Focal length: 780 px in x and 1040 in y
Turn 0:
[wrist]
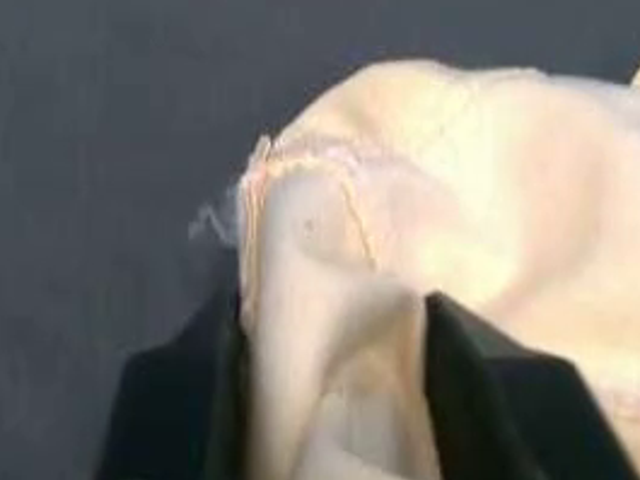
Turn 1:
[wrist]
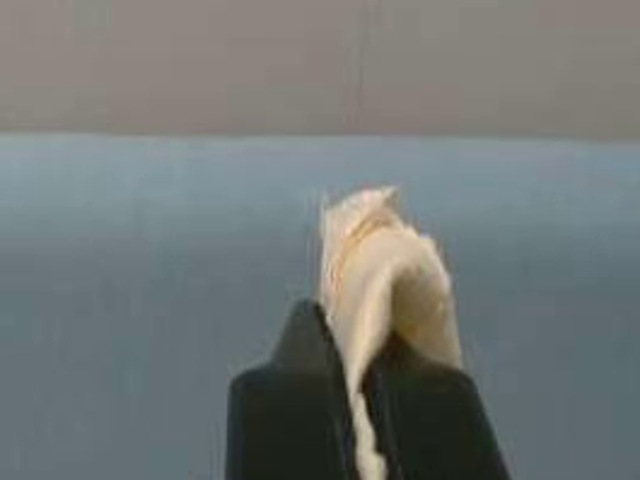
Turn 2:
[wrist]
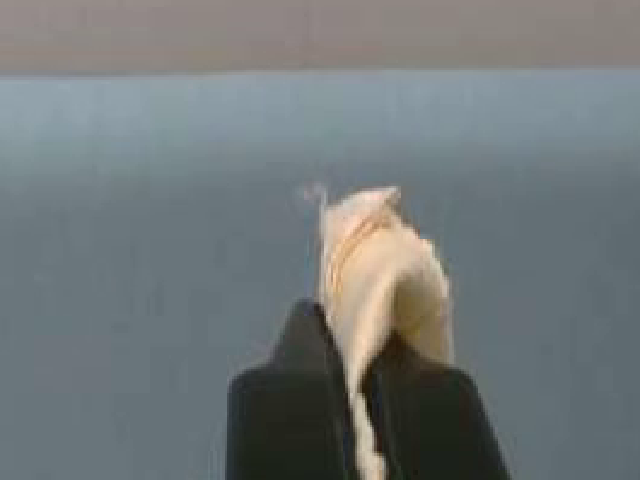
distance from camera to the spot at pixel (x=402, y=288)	0.132 m
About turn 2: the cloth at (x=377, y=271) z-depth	0.133 m
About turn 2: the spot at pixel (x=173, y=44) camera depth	0.575 m
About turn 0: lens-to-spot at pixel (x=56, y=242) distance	0.167 m
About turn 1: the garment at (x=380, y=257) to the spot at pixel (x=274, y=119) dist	0.439 m
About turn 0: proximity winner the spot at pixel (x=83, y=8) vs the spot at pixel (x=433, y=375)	the spot at pixel (x=433, y=375)
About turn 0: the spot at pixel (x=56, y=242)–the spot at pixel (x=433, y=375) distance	0.084 m
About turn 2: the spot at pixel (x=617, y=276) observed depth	0.509 m
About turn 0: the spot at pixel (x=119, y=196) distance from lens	0.179 m
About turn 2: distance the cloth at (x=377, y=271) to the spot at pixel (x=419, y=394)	0.021 m
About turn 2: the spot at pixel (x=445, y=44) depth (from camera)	0.624 m
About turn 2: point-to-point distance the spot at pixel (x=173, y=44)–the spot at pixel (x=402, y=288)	0.473 m
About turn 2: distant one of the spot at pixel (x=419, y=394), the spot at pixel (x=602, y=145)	the spot at pixel (x=602, y=145)
